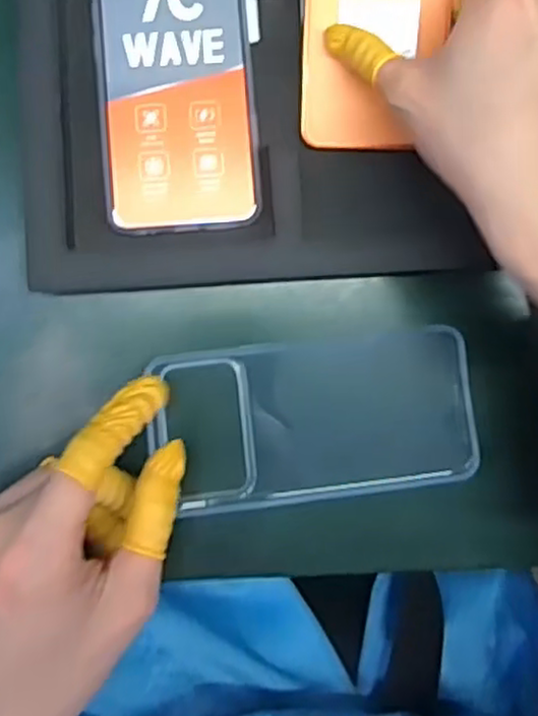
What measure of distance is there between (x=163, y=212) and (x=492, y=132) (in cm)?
16.3

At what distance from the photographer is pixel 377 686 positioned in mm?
454

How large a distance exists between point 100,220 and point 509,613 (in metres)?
0.357

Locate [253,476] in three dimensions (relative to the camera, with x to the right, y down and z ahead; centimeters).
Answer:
(-0.8, 5.6, 38.5)

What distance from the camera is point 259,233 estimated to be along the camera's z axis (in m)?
0.358

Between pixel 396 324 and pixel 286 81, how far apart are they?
141 mm

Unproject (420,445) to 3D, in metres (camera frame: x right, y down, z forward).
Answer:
(0.079, 0.041, 0.392)

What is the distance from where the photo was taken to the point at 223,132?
34.6 centimetres

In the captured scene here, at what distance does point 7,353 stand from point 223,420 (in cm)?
11.9

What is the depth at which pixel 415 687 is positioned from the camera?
0.452 metres

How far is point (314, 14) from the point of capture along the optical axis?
336 mm

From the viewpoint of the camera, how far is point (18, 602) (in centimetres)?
28.5

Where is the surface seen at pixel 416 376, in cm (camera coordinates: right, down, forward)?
(7.8, 0.5, 38.8)

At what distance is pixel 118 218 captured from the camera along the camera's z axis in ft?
1.133

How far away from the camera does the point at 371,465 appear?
1.297ft

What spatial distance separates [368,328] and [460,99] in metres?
0.142

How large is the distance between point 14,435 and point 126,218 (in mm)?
129

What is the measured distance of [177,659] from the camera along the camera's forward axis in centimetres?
45.1
